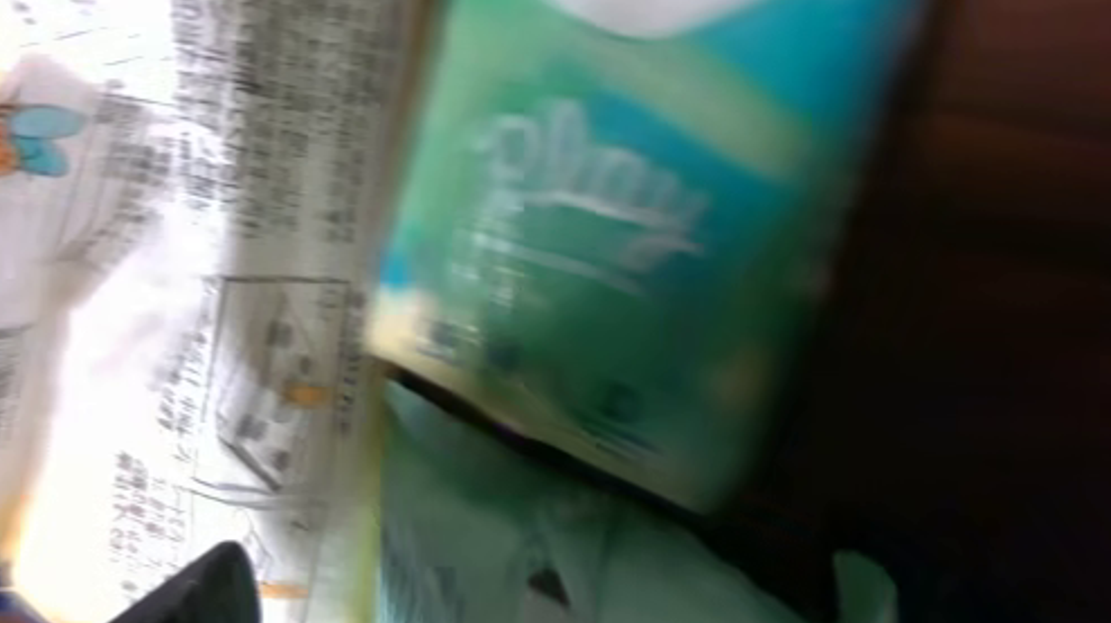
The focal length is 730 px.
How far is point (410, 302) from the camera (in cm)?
9.5
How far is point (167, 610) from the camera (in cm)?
7.4
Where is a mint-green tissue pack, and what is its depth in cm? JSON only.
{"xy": [666, 52], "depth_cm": 7.3}
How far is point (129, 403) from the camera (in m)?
0.103
